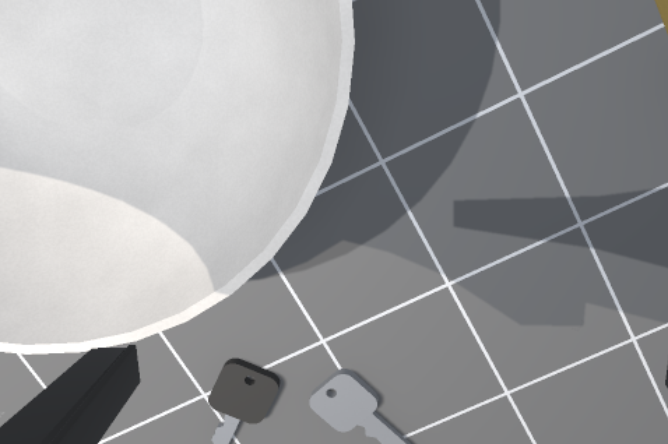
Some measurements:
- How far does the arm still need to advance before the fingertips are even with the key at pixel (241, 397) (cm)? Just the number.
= 9.1
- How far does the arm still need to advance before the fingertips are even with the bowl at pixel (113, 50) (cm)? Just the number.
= 8.9
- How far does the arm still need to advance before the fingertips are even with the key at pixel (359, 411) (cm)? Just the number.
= 9.1
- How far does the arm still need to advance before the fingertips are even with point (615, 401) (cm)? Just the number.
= 9.4
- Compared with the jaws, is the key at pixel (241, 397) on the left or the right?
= left
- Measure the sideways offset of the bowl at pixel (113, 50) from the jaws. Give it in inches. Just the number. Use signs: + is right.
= -3.6
